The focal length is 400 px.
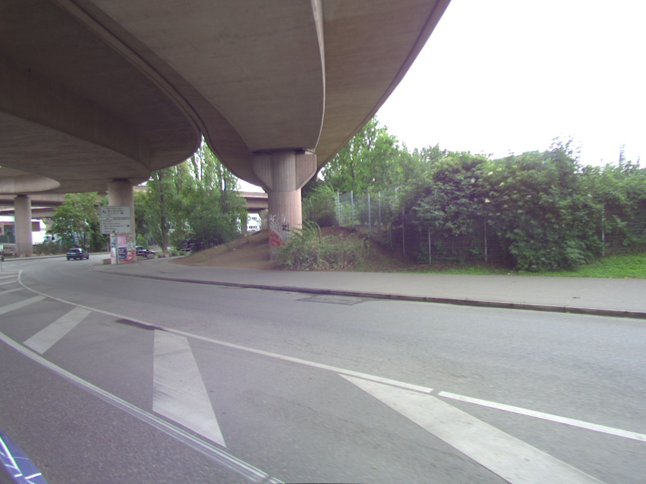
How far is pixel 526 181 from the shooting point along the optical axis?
13.6 metres

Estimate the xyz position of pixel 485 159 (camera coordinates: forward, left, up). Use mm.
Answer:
(16361, -6564, 3241)

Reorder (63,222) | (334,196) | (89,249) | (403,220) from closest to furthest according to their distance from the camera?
(403,220) → (334,196) → (63,222) → (89,249)

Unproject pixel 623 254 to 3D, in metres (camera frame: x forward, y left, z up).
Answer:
(13.42, -9.97, -0.40)

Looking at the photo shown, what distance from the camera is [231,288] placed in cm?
1427

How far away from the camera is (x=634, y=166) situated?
1412 centimetres

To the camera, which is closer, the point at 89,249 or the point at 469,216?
the point at 469,216

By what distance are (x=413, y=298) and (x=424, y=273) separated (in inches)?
201

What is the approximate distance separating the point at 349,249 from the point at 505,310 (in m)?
11.2

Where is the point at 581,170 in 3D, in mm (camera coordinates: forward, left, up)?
(13646, -8718, 2344)

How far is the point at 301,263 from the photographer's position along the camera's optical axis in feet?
64.4

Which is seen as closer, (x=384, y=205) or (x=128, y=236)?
(x=384, y=205)

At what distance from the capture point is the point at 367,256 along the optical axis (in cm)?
1942

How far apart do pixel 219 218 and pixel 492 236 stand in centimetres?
2802

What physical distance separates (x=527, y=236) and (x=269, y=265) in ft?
41.3

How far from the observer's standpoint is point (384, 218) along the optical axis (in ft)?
64.9

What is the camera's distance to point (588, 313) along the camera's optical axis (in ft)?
26.1

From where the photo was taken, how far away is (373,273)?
1638 cm

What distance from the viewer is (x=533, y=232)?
13725 mm

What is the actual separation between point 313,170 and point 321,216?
4696 millimetres

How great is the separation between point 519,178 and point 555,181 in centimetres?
120

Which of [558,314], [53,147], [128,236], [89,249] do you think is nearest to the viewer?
[558,314]

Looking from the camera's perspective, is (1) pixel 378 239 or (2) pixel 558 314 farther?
(1) pixel 378 239
